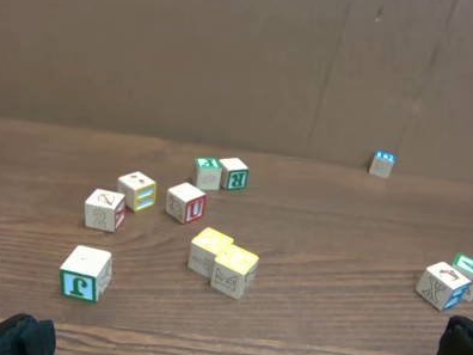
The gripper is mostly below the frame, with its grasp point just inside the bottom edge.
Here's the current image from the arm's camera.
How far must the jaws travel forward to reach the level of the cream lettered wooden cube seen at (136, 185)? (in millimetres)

311

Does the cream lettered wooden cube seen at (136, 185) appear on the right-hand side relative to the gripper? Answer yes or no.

No.

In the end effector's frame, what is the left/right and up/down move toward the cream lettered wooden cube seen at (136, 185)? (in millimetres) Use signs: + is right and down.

-102, 98

